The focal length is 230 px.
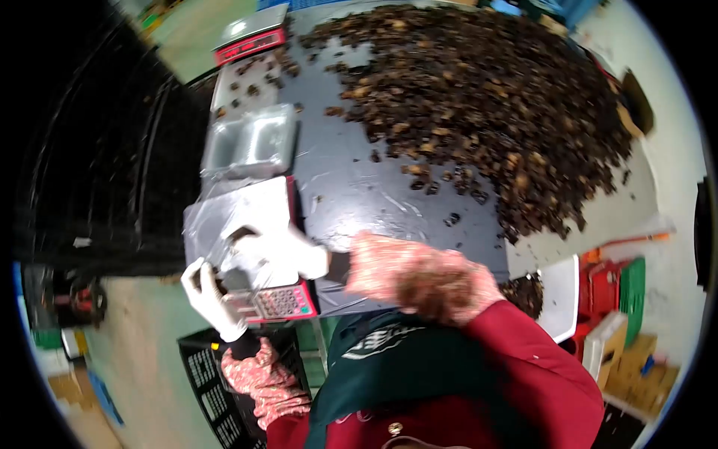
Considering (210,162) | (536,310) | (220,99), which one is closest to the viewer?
(210,162)

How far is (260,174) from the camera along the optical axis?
1.685ft

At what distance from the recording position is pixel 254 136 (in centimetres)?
50.9

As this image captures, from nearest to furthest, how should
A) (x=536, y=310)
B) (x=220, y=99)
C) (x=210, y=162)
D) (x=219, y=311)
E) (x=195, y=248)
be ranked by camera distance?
(x=219, y=311)
(x=195, y=248)
(x=210, y=162)
(x=220, y=99)
(x=536, y=310)

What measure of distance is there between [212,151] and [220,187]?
18.1 centimetres

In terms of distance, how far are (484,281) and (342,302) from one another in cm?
33.0

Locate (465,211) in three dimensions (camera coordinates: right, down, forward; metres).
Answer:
(0.250, -0.057, 0.520)

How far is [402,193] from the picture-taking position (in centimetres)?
53.3

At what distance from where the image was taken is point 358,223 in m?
0.530

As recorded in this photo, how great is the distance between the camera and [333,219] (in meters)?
0.533

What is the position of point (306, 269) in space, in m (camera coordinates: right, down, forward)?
(-0.074, 0.045, 0.292)

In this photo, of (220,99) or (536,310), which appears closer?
(220,99)

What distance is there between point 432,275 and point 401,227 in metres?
0.241

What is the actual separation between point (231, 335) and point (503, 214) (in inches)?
24.98

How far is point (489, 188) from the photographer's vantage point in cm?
52.1

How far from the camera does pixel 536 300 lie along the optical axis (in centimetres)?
85.6

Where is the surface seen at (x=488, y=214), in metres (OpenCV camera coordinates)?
(0.319, -0.052, 0.516)

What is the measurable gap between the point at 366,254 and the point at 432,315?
13.0 centimetres

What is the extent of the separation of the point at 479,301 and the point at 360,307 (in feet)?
1.025

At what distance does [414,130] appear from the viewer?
51.8cm

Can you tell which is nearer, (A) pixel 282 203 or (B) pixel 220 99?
(A) pixel 282 203

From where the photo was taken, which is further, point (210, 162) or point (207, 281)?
point (210, 162)

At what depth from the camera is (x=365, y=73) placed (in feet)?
1.814
